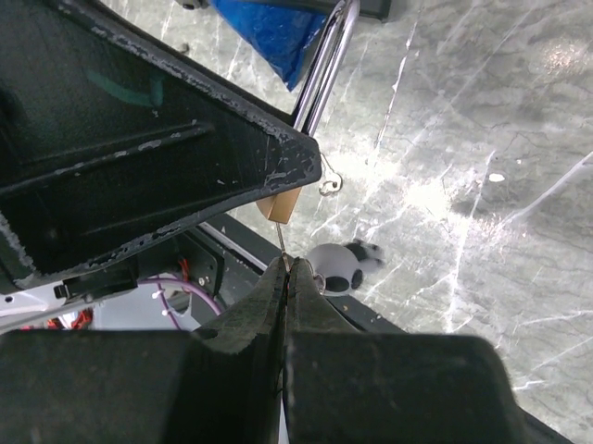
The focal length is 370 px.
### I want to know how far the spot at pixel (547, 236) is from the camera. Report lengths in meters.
0.210m

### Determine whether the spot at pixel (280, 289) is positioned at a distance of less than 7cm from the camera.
No

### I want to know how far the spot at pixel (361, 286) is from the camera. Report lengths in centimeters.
30.4cm

